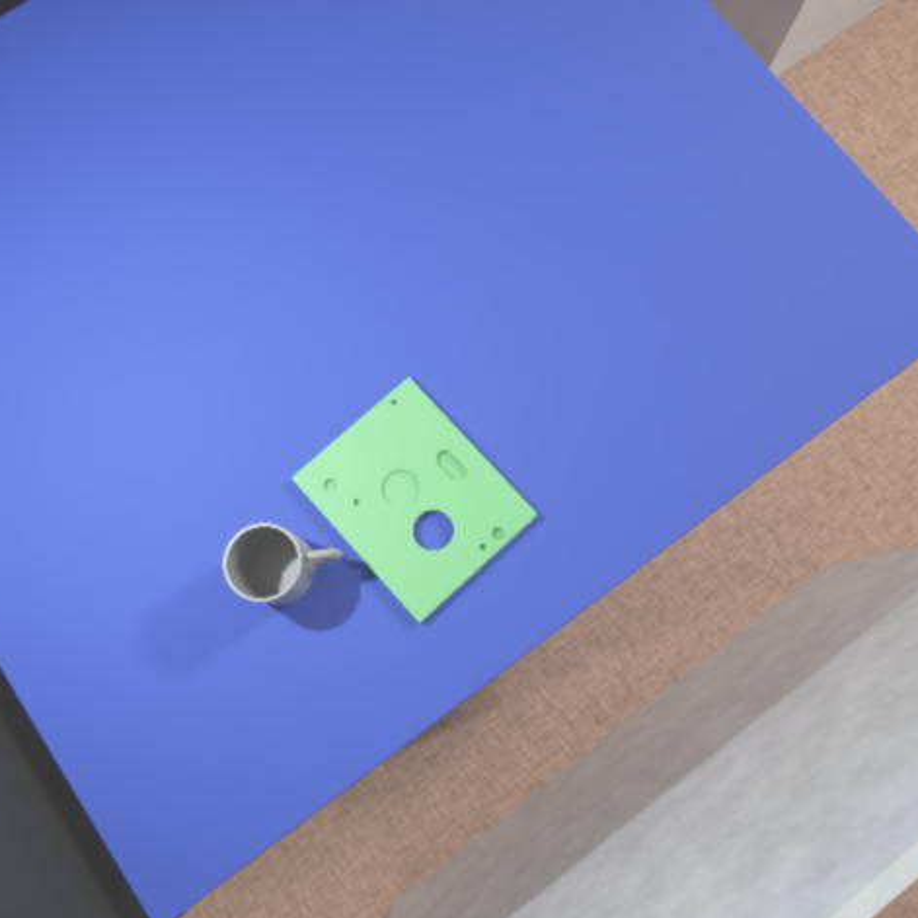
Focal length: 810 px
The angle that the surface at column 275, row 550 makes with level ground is 0 degrees.
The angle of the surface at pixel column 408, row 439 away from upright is 90 degrees.
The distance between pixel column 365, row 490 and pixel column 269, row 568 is 14 centimetres.
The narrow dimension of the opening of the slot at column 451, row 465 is 2 centimetres.
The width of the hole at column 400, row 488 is 4 centimetres.
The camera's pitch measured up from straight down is 12 degrees.
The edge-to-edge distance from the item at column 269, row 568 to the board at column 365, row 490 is 2 centimetres.
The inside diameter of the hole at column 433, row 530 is 5 centimetres.
